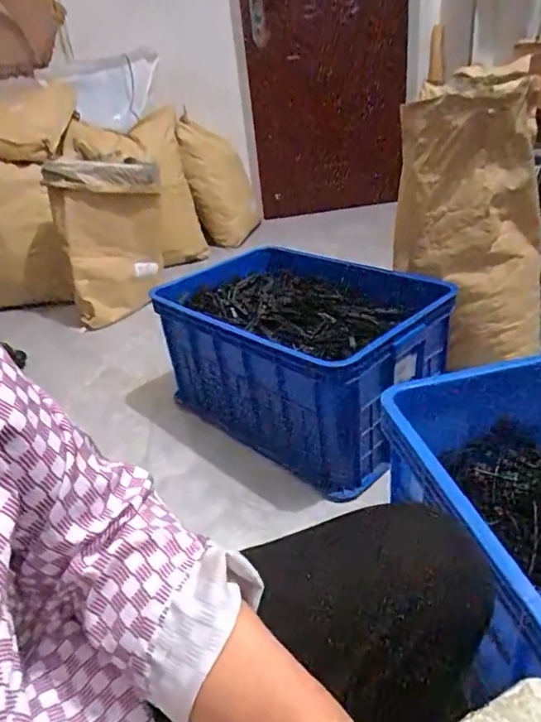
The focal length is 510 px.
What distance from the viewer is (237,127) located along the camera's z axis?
2125 millimetres

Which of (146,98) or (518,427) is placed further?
(146,98)

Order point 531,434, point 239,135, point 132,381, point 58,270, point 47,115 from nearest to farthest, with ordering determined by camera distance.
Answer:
point 531,434 → point 132,381 → point 58,270 → point 47,115 → point 239,135

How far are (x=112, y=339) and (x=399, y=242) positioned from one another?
88.8 cm

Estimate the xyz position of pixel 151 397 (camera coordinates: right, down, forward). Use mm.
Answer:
(-292, 88, 1244)

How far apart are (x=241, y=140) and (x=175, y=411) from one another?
1431 mm

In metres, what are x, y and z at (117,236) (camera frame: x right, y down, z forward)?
(-0.448, -0.364, 1.478)

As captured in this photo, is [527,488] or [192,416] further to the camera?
[192,416]

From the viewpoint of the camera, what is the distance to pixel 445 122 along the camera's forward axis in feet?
3.096

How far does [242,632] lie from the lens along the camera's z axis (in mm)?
283

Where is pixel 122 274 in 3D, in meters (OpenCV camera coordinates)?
(-0.465, -0.272, 1.595)

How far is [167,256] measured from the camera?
202.4cm

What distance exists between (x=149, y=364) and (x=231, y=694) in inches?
49.69

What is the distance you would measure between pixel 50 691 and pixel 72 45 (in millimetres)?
2294

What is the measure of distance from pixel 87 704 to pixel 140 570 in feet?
0.308

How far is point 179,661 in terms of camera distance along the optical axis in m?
0.271

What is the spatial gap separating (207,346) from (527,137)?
2.577ft

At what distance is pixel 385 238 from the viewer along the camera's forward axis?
1.337m

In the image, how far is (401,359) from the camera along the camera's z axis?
3.124 ft

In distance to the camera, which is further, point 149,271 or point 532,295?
point 149,271

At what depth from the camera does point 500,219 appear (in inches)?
39.17

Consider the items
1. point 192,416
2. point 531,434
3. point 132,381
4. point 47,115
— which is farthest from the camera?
point 47,115

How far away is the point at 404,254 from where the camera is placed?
48.59 inches
